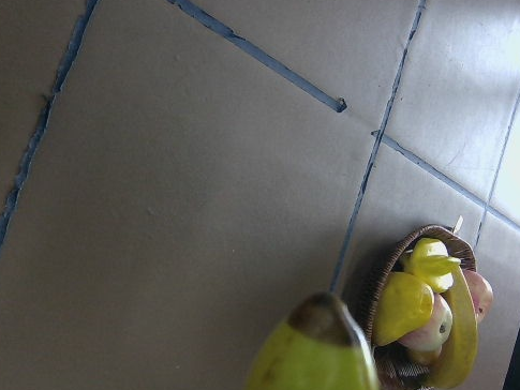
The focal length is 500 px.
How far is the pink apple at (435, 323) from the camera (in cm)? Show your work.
Actual size ≈ 7.0 cm
Endpoints: (414, 350), (448, 307)
Size in pixels = √((448 - 414)² + (350 - 307)²) = 55 px
Distance = focal length × actual size / size in pixels = 500 × 7.0 / 55 = 63.6 cm
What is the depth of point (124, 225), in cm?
38.8
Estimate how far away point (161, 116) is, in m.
0.395
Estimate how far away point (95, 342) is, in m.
0.386
